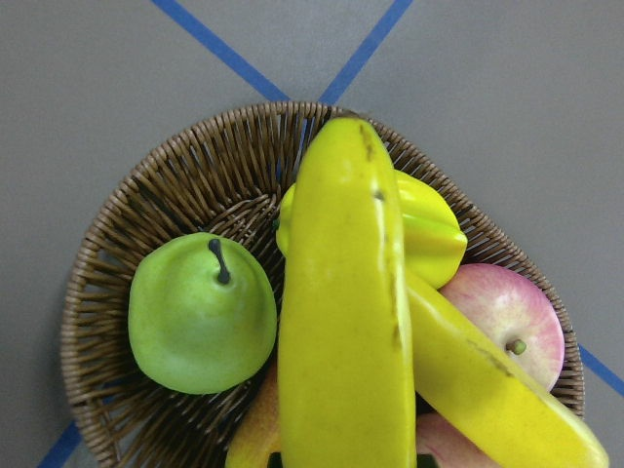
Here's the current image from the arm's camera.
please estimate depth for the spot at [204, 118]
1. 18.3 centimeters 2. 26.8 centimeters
2. 26.8 centimeters
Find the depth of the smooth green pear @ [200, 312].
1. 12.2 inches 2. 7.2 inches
2. 7.2 inches
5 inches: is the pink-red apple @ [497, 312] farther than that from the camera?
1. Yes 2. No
1. Yes
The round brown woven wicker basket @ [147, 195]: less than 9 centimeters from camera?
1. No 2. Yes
1. No
